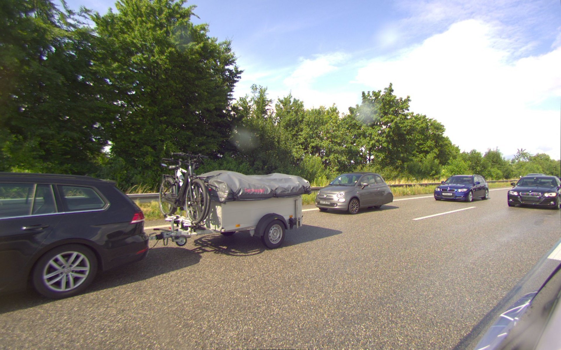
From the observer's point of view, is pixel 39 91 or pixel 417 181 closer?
pixel 39 91

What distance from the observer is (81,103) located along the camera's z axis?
1109 cm

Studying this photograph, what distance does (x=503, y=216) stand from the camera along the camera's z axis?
971 cm

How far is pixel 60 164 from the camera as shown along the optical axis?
11134mm

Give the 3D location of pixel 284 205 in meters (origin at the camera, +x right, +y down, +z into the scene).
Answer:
(0.16, 0.67, 6.06)

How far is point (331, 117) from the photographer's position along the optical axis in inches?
956

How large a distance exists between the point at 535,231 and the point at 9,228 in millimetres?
10299

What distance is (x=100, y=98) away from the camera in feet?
38.3

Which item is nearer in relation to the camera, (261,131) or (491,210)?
(491,210)

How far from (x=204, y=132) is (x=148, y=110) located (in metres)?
3.37

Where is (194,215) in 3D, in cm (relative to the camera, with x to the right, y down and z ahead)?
(-153, 78, 540)

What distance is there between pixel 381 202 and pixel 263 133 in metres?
8.53

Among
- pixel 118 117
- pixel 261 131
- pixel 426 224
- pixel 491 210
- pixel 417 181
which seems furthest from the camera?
pixel 417 181

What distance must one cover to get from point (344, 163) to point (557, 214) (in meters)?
19.1

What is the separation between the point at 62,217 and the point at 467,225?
930 cm

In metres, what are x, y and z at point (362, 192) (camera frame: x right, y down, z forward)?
(3.17, 0.73, 10.68)

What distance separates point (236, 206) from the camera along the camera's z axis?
5.26 metres

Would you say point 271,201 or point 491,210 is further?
point 491,210

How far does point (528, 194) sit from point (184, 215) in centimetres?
1440

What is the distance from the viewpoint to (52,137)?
10.8 m

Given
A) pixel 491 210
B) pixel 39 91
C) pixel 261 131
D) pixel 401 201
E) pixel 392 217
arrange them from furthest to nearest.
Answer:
pixel 261 131
pixel 401 201
pixel 491 210
pixel 39 91
pixel 392 217

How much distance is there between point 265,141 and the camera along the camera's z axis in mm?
17331

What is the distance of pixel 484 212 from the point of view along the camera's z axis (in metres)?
10.8
